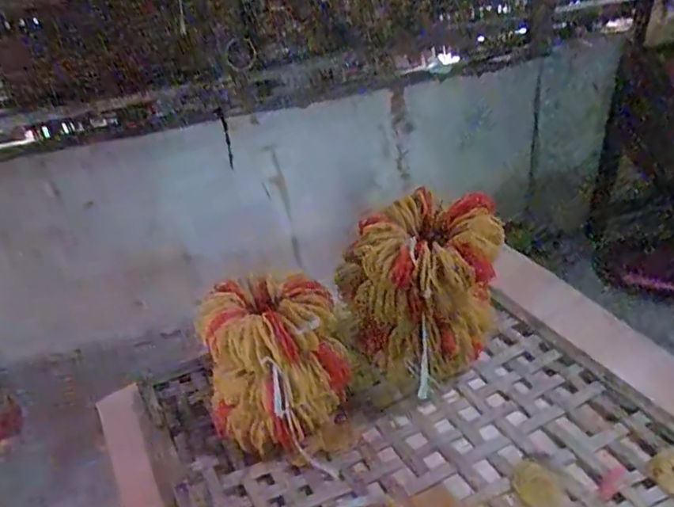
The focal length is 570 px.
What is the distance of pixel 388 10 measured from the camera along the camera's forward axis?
4.987 ft

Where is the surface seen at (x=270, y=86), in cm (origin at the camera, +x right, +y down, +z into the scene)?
(-19.0, -47.4, 162.2)

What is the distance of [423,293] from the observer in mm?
700

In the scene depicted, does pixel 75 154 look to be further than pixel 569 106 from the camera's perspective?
No

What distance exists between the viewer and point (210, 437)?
0.76 meters

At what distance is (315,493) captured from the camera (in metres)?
0.71

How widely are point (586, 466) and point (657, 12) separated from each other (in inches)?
53.70

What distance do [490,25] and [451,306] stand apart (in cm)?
120.6

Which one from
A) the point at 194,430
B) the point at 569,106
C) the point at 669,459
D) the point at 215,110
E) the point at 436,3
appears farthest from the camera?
the point at 569,106

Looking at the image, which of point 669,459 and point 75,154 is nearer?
point 669,459

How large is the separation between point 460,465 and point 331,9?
113.6 cm

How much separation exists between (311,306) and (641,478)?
440 mm

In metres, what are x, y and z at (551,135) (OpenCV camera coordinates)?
(0.711, -0.392, 1.887)

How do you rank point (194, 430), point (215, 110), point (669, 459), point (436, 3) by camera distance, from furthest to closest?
point (436, 3) > point (215, 110) > point (194, 430) > point (669, 459)

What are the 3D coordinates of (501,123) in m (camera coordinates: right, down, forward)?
(0.526, -0.417, 1.826)

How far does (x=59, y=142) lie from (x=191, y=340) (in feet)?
2.60

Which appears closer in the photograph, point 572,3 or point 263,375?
point 263,375

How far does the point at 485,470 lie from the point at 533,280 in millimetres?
373

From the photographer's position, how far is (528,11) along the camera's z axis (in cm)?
162.4

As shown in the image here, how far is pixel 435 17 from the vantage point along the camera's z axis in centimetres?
159.1

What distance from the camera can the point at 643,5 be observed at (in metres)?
1.64

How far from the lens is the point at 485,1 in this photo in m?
1.59

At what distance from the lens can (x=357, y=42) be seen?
150.4 centimetres
